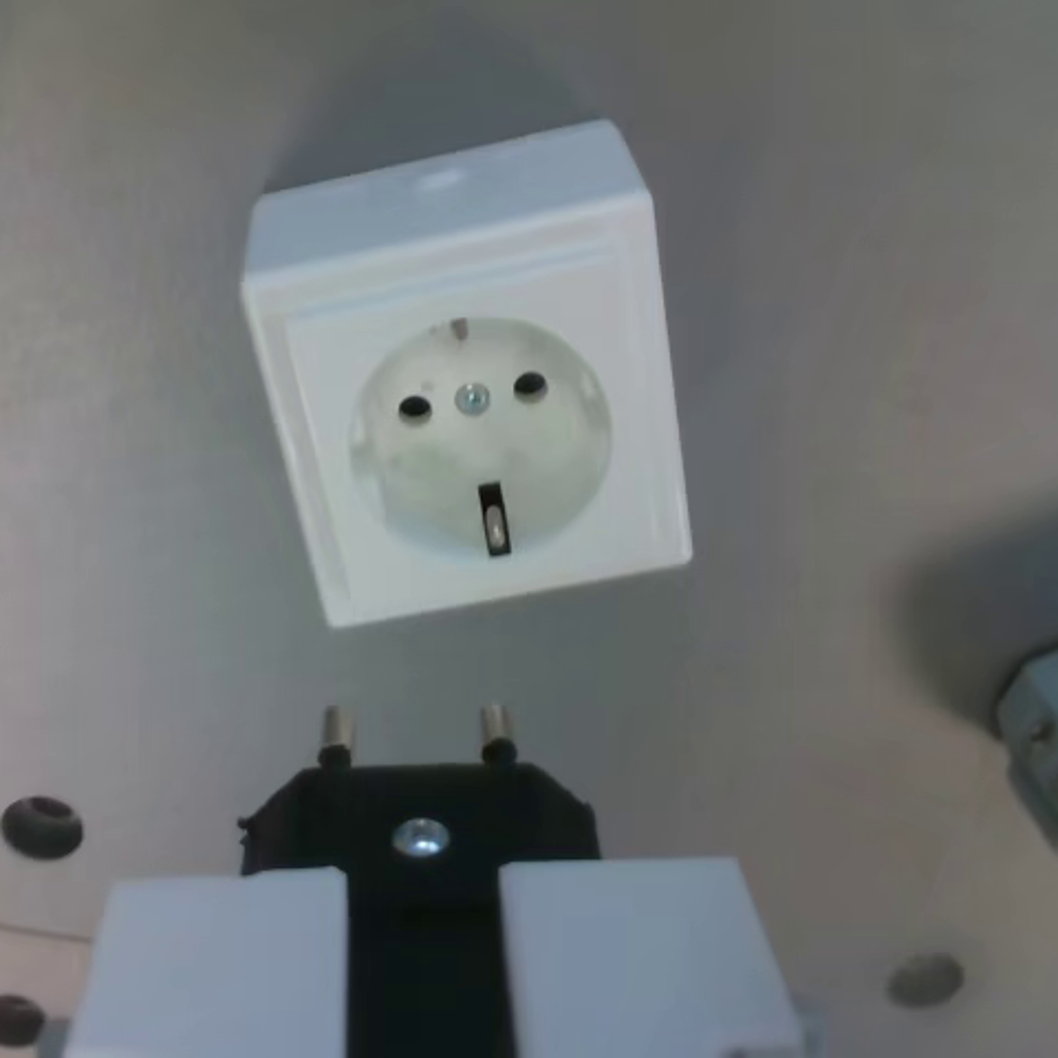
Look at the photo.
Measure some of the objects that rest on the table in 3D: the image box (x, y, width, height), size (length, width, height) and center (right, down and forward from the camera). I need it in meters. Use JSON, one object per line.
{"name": "white power socket", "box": [242, 121, 448, 505], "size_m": [0.061, 0.059, 0.052], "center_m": [-0.011, -0.027, 0.224]}

